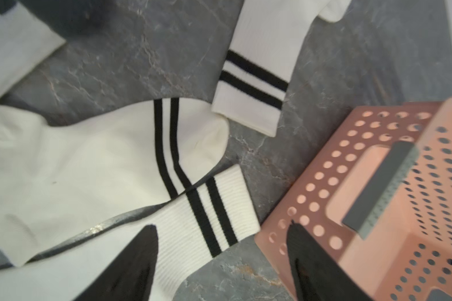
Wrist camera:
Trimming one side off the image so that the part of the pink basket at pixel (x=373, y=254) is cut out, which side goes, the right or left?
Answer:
right
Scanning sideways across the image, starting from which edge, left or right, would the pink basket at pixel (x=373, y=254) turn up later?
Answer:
left
